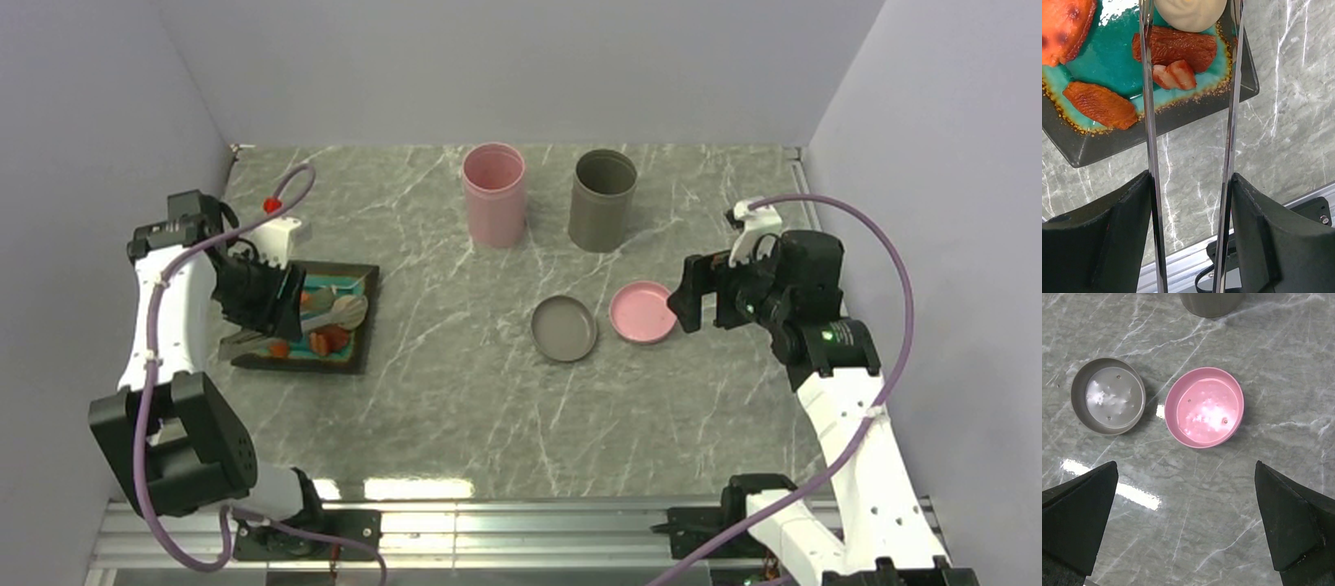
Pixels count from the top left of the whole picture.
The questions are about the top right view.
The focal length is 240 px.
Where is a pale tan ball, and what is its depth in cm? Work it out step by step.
Pixel: (1190, 12)
Opposite edges: (1161, 16), (1220, 16)
Apparent size = 1220 − 1161 = 59 px
Physical size ≈ 4.7 cm
Depth = focal length × physical size / apparent size = 240 × 4.7 / 59 = 19.1 cm
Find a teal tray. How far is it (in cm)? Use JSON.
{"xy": [1111, 143], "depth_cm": 24.4}
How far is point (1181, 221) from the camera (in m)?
0.344
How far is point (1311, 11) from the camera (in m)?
0.237
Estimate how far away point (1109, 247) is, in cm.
8.0
